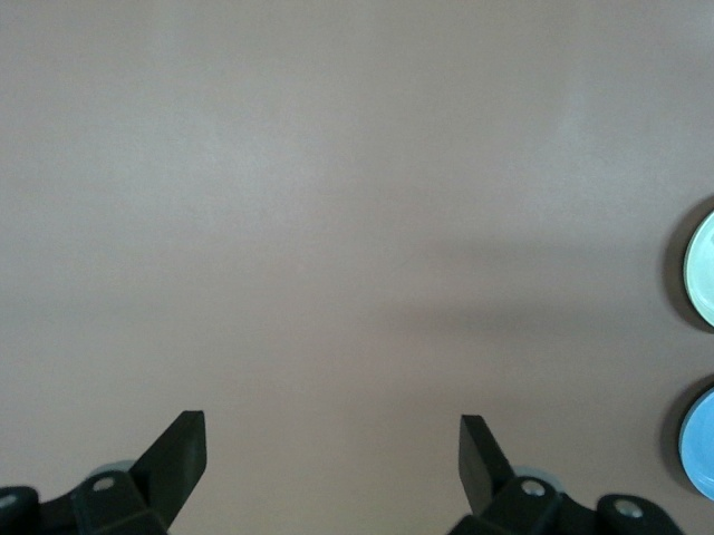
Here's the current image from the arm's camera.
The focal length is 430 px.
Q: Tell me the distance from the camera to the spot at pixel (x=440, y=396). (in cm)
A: 59.9 centimeters.
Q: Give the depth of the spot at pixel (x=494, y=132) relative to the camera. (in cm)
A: 55.1 centimeters.
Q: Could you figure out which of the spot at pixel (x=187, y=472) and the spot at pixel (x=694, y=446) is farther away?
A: The spot at pixel (x=694, y=446).
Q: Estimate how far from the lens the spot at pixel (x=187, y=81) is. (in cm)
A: 54.0 centimeters.
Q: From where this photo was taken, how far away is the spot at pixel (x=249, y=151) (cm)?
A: 55.3 centimeters.
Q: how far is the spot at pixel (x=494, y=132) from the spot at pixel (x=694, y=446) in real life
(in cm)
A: 51.4 centimeters.
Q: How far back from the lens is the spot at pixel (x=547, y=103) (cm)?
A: 54.7 centimeters.
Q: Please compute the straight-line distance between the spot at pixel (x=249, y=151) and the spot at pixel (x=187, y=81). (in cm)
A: 11.3 centimeters.
